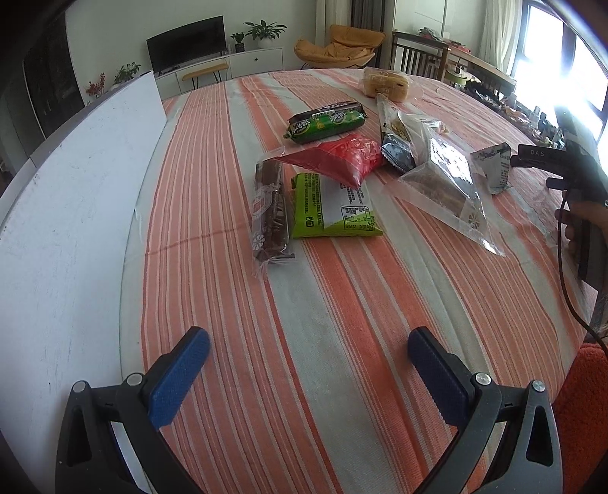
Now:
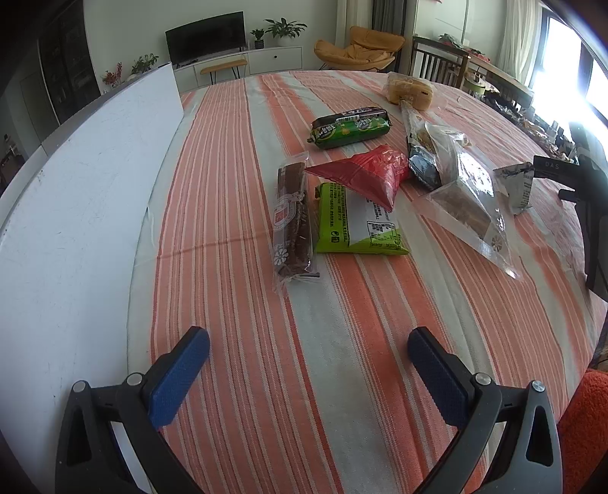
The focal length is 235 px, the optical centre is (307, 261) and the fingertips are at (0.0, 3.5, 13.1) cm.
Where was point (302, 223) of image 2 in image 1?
[278, 211]
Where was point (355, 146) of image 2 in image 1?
[330, 138]
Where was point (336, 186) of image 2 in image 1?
[310, 176]
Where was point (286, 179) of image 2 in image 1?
[263, 173]
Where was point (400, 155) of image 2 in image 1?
[370, 142]
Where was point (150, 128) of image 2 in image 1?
[135, 134]
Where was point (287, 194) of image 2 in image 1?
[264, 186]
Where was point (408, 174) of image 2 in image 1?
[382, 161]
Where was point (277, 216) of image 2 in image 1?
[255, 207]
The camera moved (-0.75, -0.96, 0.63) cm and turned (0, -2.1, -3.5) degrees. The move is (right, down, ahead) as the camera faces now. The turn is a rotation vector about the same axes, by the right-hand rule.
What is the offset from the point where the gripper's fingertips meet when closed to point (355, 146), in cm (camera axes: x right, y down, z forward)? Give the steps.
Match in image 1: (330, 138)
Lens distortion: too large to triangulate
Depth ≈ 21.0 cm
Right of the camera ≈ 4.8 cm
Down from the camera ≈ -11.5 cm
Offset = (right, down, depth) − fingertips = (4.8, -11.5, 21.0) − (0.0, 3.5, 13.1) = (4.8, -15.0, 7.9) cm
Is that point where the fingertips would close? no
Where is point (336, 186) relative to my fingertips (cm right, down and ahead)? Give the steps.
Match in image 1: (310, 176)
Lens distortion: small
Corrected for the turn = (310, 176) rotated by (0, 2.1, 3.5) degrees = (324, 176)
Parallax in x = 324 − 336 = -12 px
Pixels from centre = 324 − 307 = 17 px
Depth = (focal length × move right − pixels from centre × move ahead) / parallax = (235 × (-0.75) − 17 × 0.63) / (-12) = (-176.25 − 10.71) / (-12) = -186.96 / (-12) = 15.6 cm
Right of the camera ≈ 2.0 cm
Down from the camera ≈ -5.2 cm
Offset = (right, down, depth) − fingertips = (2.0, -5.2, 15.6) − (0.0, 3.5, 13.1) = (2.0, -8.7, 2.5) cm
Is that point where the fingertips would close? no
